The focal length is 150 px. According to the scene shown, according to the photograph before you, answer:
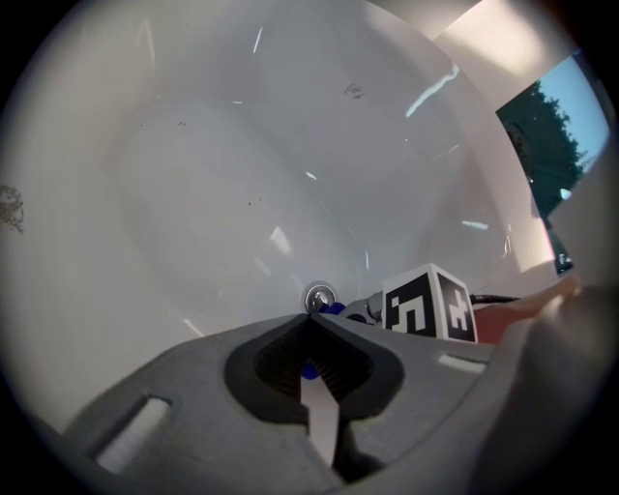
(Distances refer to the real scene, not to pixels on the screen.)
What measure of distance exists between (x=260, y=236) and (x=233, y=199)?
0.09 metres

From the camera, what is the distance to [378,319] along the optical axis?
0.15m

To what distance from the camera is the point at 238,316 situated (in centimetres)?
24.0

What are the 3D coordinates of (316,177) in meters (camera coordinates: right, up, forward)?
(0.015, 0.161, 0.317)

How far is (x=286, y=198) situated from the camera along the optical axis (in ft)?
0.99

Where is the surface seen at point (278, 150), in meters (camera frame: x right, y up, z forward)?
(-0.077, 0.231, 0.307)

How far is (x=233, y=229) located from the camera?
10.13 inches

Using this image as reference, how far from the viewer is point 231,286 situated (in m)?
0.24

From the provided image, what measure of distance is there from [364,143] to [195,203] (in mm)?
362

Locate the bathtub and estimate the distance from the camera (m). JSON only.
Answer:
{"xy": [243, 174], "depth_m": 0.276}

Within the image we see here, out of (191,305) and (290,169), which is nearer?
(191,305)

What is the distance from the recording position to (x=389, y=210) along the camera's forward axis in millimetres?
288

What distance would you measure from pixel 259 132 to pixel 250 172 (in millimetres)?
122

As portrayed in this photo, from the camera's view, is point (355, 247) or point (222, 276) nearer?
point (222, 276)

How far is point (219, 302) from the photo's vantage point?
0.23m

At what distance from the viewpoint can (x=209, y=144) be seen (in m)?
0.25

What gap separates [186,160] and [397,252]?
0.51 m

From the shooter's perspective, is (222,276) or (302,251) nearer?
(222,276)
